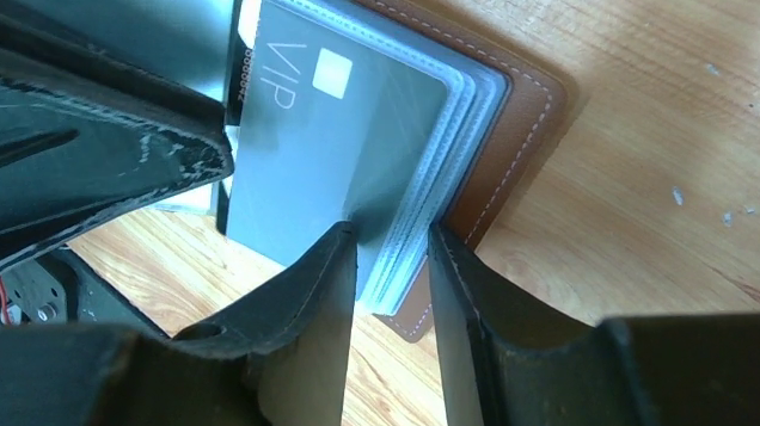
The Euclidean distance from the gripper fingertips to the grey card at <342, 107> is 0.040 m.
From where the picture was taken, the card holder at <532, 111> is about 0.123 m away.
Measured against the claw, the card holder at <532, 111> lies right.
